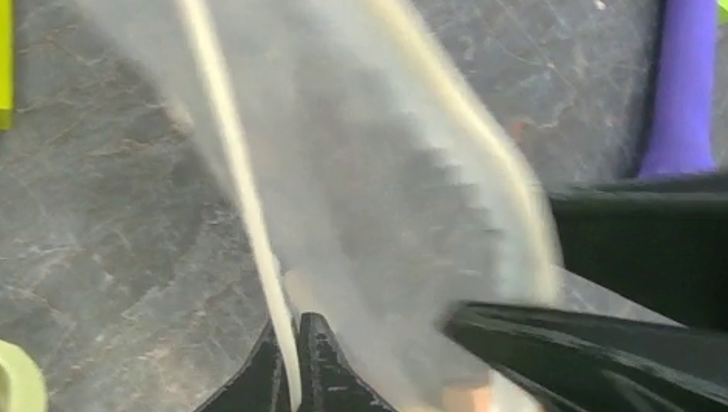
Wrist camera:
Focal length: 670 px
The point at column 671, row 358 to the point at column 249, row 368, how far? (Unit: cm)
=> 8.2 cm
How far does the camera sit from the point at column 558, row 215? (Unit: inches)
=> 6.8 in
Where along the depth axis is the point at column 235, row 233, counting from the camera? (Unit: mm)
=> 328 mm
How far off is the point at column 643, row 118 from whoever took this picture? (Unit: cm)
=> 48.7 cm
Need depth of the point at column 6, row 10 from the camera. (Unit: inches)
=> 10.4 in
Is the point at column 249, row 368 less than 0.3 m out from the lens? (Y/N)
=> Y
